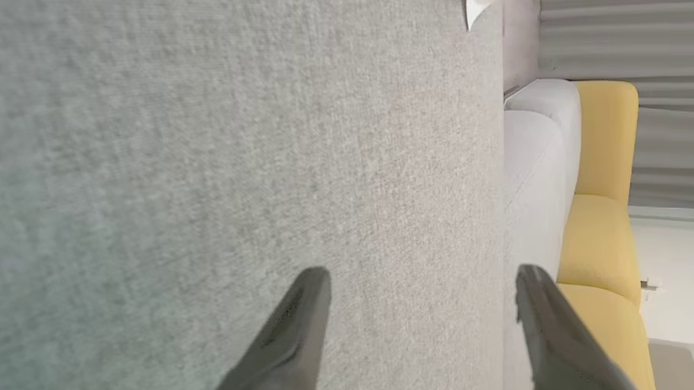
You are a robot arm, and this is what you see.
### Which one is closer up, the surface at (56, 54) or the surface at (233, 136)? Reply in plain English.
The surface at (56, 54) is in front.

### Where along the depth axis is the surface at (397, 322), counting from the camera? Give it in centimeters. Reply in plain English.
Roughly 18.3 cm.

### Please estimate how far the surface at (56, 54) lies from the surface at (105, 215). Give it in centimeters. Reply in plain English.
It comes to 2.7 cm.

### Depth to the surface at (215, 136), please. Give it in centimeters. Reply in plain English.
Roughly 11.0 cm.

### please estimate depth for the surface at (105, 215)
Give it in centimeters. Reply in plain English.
About 9.3 cm from the camera.

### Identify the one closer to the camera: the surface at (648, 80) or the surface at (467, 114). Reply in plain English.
The surface at (467, 114) is closest.

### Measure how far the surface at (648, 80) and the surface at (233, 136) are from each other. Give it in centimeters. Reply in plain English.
Roughly 381.4 cm.

